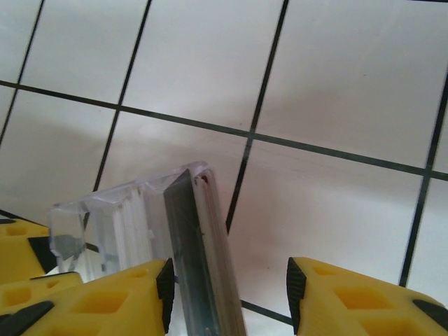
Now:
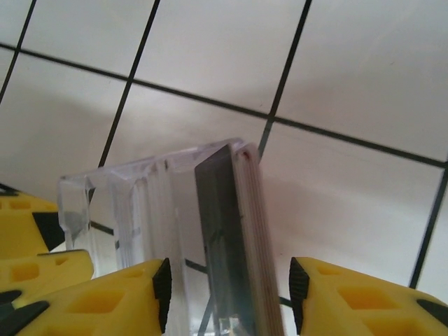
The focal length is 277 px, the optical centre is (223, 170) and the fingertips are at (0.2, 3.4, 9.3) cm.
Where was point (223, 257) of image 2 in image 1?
[184, 275]
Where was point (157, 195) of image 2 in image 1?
[132, 219]
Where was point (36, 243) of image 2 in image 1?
[33, 268]
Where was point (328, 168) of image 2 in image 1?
[309, 180]
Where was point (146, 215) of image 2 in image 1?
[123, 239]
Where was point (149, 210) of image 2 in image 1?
[125, 234]
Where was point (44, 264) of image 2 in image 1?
[36, 287]
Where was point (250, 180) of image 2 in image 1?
[210, 203]
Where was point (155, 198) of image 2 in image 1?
[130, 221]
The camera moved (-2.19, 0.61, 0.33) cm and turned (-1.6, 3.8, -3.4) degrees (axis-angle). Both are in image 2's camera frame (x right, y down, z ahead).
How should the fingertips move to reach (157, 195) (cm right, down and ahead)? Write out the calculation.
In image 1: (132, 219)
Lens distortion: small
With the camera's turn undone = (132, 219) rotated by (1.6, -3.8, 3.4) degrees = (109, 206)
Parallax in x = 109 − 157 = -48 px
Pixels from centre = 109 − 223 = -114 px
Depth = (focal length × move right − pixels from centre × move ahead) / parallax = (277 × (-2.19) − (-114) × 0.33) / (-48) = (-606.63 − (-37.62)) / (-48) = -569.01 / (-48) = 11.9 cm
Right of the camera = (x − centre x) × depth / focal length = (157 − 223) × 11.9 / 277 = -2.8 cm
Down from the camera = (y − centre y) × depth / focal length = (195 − 170) × 11.9 / 277 = 1.1 cm
From the fingertips = (right, down, depth) − fingertips = (-2.8, 1.1, 11.9) − (0.2, 3.4, 9.3) = (-3.0, -2.3, 2.6) cm
Would the fingertips close on that exact spot? no
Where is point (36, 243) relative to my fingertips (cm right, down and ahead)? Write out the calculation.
In image 1: (33, 268)
Lens distortion: small
With the camera's turn undone = (33, 268) rotated by (1.6, -3.8, 3.4) degrees = (1, 252)
Parallax in x = 1 − 36 = -35 px
Pixels from centre = 1 − 223 = -222 px
Depth = (focal length × move right − pixels from centre × move ahead) / parallax = (277 × (-2.19) − (-222) × 0.33) / (-35) = (-606.63 − (-73.26)) / (-35) = -533.37 / (-35) = 15.2 cm
Right of the camera ≈ -10.4 cm
Down from the camera ≈ 4.0 cm
From the fingertips = (right, down, depth) − fingertips = (-10.4, 4.0, 15.2) − (0.2, 3.4, 9.3) = (-10.6, 0.6, 5.9) cm
Would the fingertips close on that exact spot? no
